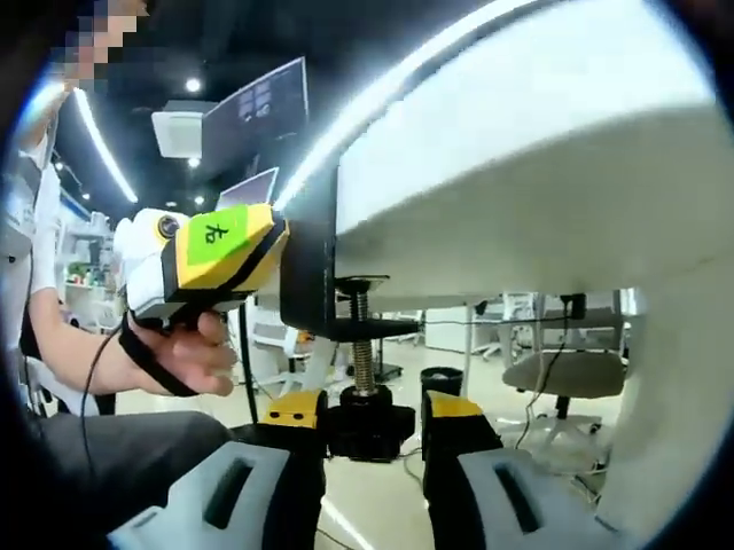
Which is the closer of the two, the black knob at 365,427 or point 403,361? That would be the black knob at 365,427.
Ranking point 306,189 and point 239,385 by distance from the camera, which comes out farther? Point 239,385, it's more distant.
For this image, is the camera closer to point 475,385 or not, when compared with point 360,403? no
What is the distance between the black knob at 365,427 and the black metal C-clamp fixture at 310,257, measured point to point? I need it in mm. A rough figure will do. roughly 65 mm
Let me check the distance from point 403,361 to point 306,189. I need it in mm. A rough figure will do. Approximately 2131 mm.
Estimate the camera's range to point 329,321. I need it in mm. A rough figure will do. Roughly 61 mm.
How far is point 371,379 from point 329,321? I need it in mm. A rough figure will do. approx 42 mm
